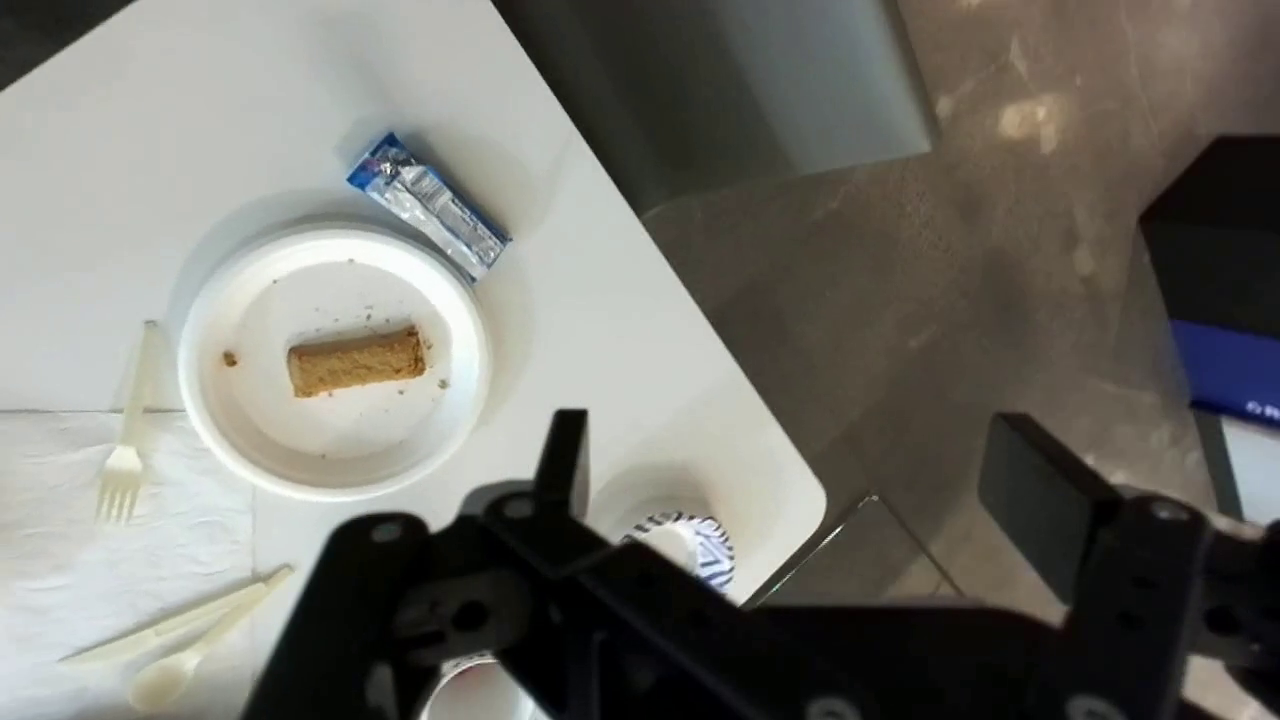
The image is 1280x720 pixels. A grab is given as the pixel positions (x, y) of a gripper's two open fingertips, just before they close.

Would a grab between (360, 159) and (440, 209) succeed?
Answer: No

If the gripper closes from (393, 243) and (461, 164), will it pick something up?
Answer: Yes

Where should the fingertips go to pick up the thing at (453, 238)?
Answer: [[408, 239], [460, 180]]

